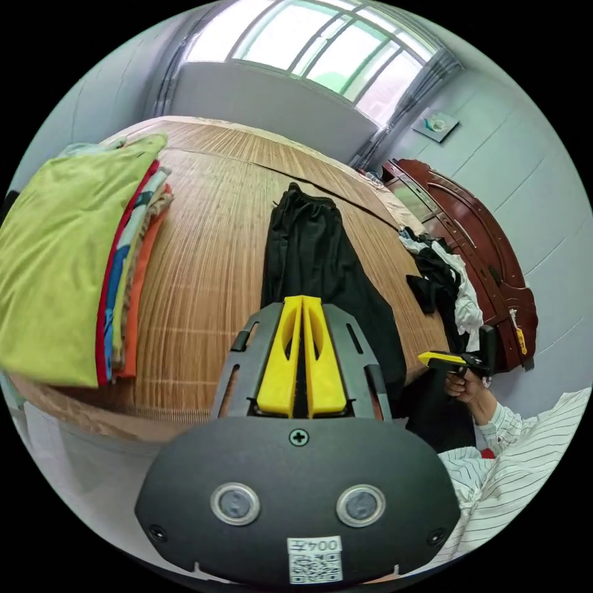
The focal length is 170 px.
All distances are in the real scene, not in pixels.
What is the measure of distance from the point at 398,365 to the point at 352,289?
0.955 ft

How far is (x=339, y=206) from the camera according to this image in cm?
93.9

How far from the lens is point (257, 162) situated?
0.806m

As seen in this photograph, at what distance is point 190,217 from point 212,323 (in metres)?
0.349

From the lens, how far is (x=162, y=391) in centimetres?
22.4

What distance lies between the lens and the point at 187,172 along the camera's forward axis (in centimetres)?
52.4

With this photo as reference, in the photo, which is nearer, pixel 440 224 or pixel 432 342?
pixel 432 342

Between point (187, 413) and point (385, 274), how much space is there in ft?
2.900

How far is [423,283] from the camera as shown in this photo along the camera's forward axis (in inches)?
33.49

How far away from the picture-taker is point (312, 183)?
0.945 metres

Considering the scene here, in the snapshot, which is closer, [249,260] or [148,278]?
[148,278]

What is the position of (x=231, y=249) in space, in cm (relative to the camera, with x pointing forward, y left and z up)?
(44.6, 18.2, 14.5)

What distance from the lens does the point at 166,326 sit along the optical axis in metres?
0.282

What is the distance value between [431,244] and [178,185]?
1.872 metres

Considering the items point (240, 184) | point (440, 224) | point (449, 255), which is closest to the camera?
point (240, 184)

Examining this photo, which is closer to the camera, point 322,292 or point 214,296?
point 214,296

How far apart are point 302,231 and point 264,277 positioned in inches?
8.91

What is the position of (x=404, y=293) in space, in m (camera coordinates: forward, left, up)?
(0.782, -0.537, 0.045)

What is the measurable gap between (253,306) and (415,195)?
2647 millimetres

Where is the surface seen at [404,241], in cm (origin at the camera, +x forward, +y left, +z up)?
(119.8, -85.7, 48.3)

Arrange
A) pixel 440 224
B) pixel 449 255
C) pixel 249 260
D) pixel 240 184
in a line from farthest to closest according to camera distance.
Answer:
pixel 440 224, pixel 449 255, pixel 240 184, pixel 249 260

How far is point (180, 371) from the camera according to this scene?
0.258 metres

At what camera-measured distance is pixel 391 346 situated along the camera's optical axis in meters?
0.503
